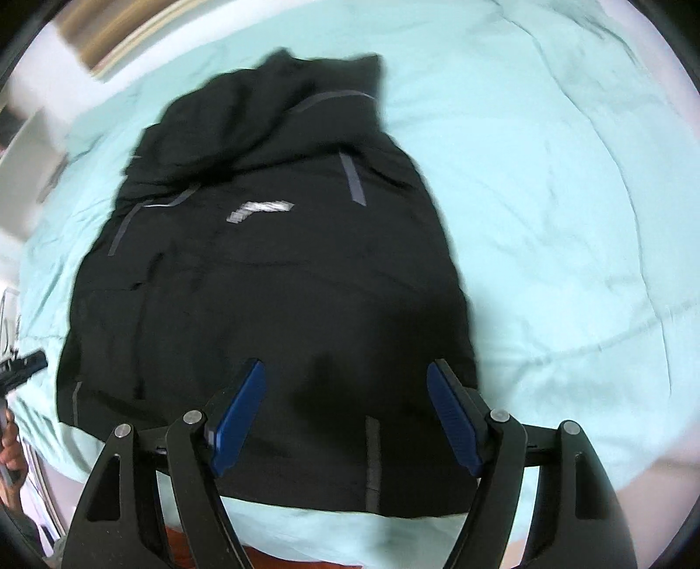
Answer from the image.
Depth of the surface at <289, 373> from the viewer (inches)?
7.9in

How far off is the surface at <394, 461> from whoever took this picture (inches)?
6.2in

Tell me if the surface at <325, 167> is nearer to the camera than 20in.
yes

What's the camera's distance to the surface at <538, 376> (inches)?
7.4in

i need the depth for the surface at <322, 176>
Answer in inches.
9.4in

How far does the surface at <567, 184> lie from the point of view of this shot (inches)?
8.5in

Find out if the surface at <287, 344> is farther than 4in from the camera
yes

